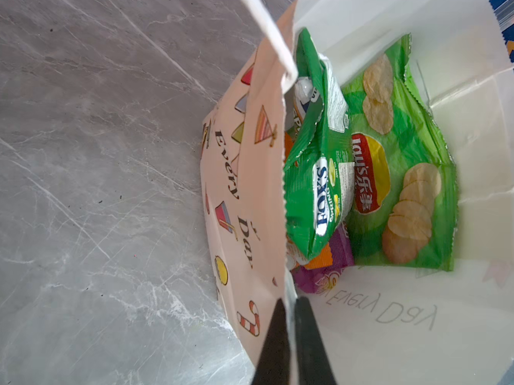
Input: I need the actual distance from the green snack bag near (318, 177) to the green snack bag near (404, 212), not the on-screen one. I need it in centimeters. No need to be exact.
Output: Approximately 11 cm.
